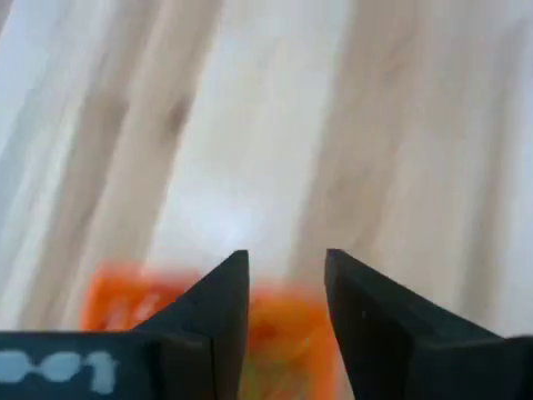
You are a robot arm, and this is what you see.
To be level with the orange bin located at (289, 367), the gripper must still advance 5.3 cm.
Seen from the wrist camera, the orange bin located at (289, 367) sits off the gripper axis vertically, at 9.1 cm down.
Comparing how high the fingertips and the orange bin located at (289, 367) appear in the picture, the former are higher.
